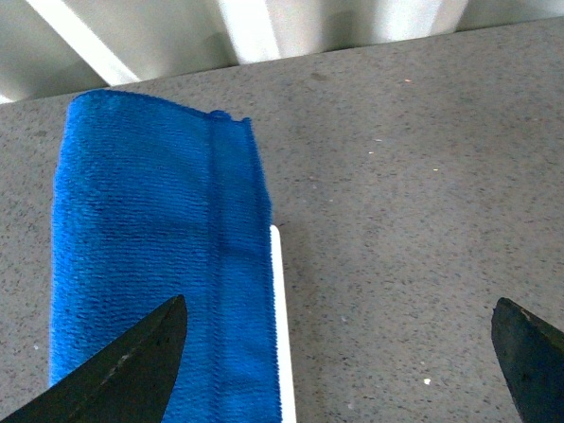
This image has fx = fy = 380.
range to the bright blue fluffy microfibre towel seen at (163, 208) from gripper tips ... 0.119 metres.
